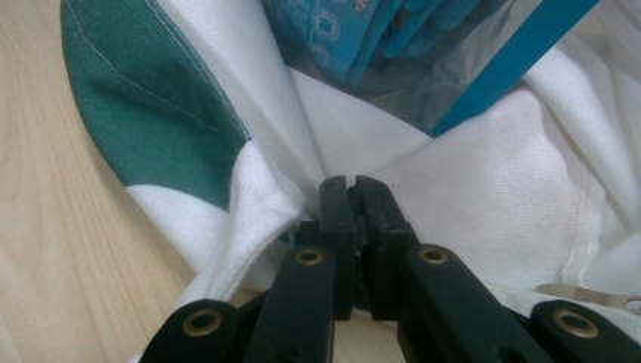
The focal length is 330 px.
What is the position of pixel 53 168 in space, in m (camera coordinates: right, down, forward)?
(-0.107, -0.005, 0.131)

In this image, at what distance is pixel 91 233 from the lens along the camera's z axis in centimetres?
12.4

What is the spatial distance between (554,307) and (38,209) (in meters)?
0.164

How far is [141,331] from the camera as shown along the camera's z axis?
0.114 meters

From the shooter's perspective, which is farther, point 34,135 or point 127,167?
point 34,135

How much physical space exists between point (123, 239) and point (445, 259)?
0.115 meters

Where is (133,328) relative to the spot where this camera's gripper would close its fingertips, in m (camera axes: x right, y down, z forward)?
(-0.074, 0.045, 0.001)

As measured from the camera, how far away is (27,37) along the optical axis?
15.3cm

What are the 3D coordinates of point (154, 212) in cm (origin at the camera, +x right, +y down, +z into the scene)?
(-5.0, 1.0, 10.0)

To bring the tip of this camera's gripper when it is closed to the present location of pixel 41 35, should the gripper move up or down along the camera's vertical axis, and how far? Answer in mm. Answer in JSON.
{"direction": "up", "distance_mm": 76}

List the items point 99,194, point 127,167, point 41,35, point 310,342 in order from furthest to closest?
point 41,35 > point 99,194 > point 127,167 > point 310,342

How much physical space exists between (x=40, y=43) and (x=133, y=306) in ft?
0.433

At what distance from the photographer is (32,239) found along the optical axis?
12.0 cm

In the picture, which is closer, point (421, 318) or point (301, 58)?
point (421, 318)

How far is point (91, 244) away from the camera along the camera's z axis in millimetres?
122

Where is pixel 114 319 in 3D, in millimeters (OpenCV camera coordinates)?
(-72, 48, 114)

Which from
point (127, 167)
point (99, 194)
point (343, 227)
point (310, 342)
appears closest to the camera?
point (310, 342)

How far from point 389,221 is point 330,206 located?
1.7 centimetres

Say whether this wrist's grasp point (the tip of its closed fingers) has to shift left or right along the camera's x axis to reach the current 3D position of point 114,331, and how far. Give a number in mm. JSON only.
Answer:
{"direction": "left", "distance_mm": 80}

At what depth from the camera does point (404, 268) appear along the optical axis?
0.071 m

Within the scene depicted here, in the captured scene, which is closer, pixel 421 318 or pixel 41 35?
pixel 421 318

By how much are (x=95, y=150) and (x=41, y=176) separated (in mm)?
21

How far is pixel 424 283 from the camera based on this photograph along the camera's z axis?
0.204 ft

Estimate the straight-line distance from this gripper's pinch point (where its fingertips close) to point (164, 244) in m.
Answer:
0.066

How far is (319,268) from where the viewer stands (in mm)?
67

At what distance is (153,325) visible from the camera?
0.377 ft

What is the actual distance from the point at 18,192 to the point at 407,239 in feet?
0.477
